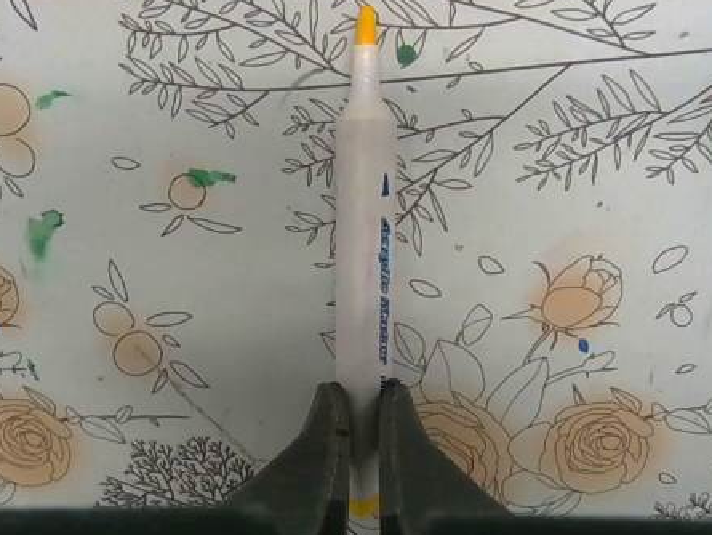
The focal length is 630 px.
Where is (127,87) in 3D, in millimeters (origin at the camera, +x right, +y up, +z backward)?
(-48, 38, -137)

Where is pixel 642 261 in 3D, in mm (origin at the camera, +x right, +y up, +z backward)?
(64, 1, -138)

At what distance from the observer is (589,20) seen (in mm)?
128

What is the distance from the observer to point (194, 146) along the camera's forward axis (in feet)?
0.46

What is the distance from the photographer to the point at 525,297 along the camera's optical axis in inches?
5.59

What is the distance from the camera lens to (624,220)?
13.6cm

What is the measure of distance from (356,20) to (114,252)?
74 millimetres

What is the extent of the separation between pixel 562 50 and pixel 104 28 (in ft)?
0.31

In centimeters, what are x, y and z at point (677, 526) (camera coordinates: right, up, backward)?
(1.8, -1.4, -3.3)

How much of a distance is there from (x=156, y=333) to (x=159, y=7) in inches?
2.81

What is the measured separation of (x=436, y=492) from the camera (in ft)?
0.27

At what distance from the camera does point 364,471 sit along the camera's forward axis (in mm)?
145

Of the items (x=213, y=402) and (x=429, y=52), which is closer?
(x=429, y=52)

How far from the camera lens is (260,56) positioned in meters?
0.13

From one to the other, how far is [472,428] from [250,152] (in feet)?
0.27

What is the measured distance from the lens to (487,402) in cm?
14.9

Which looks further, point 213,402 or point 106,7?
point 213,402

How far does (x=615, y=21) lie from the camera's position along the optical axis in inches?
5.01

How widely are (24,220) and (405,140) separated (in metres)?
0.09

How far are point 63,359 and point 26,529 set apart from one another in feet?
0.43
